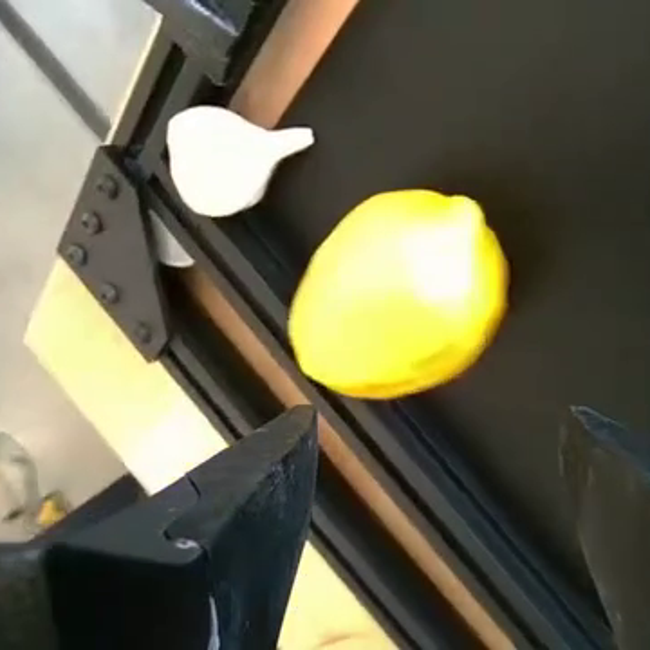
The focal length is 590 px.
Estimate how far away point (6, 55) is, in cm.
158.2
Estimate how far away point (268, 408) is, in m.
0.236
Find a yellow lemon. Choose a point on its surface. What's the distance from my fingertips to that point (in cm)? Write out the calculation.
Where the fingertips would meet: at (444, 433), depth ≈ 11.0 cm
Yellow lemon: at (398, 304), depth ≈ 14.5 cm
Forward = object depth − fingertip depth = 14.5 − 11.0 = 3.5 cm
Right of the fingertips ≈ -0.8 cm
Down from the fingertips ≈ -2.6 cm
Total distance = √(forward² + right² + down²) = √(3.5² + (-0.8)² + (-2.6)²) = 4.4 cm
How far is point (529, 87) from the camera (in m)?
0.151
